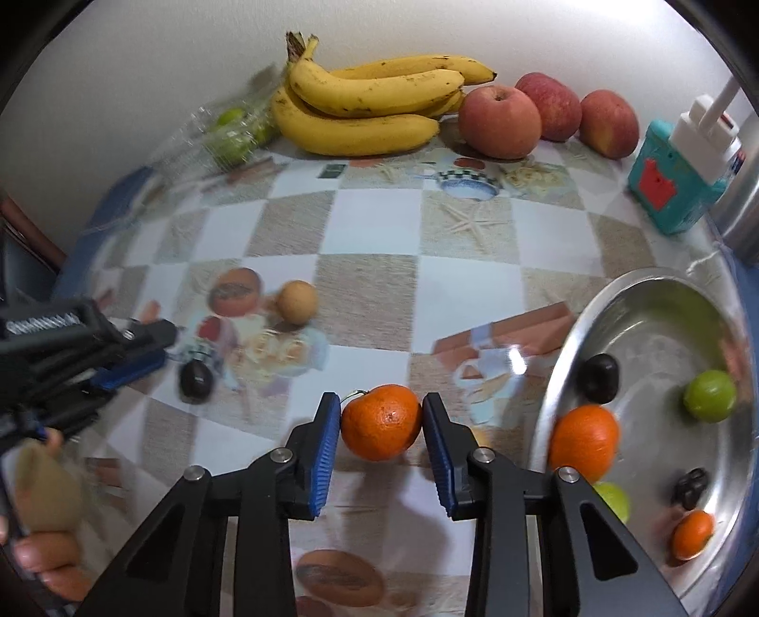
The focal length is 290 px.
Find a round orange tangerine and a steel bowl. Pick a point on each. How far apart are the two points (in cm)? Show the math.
Round orange tangerine: at (382, 421), depth ≈ 11.2 cm
Steel bowl: at (569, 342), depth ≈ 11.5 cm
Difference across the image ≈ 9.3 cm
Depth difference = 11.5 − 11.2 = 0.3 cm
Straight-line distance = √(difference across the image² + depth difference²) = √(9.3² + 0.3²) = 9.3 cm
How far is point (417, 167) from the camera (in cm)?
21.2
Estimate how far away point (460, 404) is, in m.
0.144
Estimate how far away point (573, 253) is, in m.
0.163
